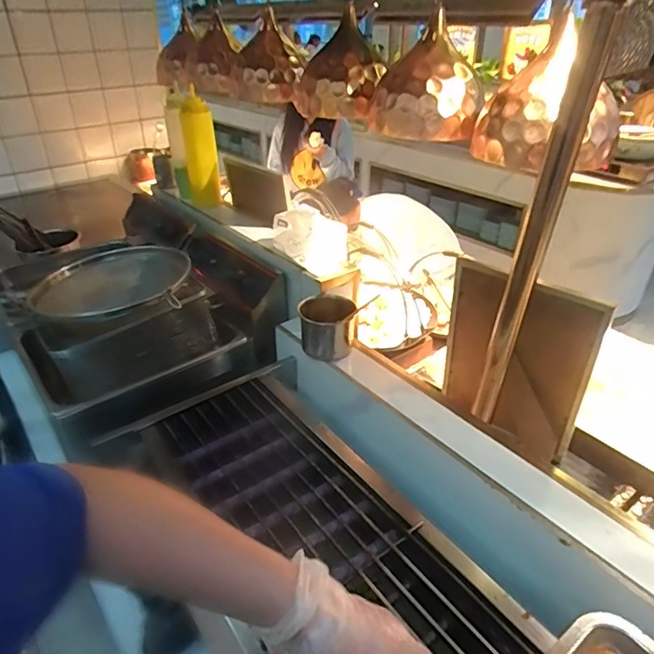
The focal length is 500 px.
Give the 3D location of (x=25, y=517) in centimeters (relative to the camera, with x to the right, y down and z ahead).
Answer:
(-17.1, 10.8, 28.4)

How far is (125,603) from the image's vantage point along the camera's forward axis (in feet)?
2.15

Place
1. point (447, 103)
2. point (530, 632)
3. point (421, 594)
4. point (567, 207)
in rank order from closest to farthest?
point (530, 632), point (421, 594), point (447, 103), point (567, 207)

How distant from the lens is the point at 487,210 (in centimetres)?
274.0

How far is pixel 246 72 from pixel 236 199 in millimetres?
363

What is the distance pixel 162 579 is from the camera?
33.8cm

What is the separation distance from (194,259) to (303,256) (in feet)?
0.77

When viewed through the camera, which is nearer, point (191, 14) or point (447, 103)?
point (447, 103)

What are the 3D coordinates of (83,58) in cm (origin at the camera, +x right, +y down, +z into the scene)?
(-41.1, -45.3, 84.7)

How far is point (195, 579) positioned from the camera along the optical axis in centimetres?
34.1

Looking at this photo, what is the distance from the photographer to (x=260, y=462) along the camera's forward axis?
2.328 ft

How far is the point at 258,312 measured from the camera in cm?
89.6

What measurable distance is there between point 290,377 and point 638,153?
7.227 ft

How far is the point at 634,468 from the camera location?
2.616 ft

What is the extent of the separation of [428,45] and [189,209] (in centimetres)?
60.5

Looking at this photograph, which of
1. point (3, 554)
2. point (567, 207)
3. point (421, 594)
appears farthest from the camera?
point (567, 207)

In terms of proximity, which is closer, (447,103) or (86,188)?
(447,103)

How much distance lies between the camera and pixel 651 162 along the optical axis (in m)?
2.29

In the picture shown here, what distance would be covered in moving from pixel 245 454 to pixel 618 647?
0.48 m

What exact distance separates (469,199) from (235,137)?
1303 mm

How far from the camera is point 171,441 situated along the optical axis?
711mm

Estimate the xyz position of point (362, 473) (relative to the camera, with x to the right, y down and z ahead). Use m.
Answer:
(0.047, 0.193, 0.660)

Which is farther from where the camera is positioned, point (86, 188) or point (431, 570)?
point (86, 188)
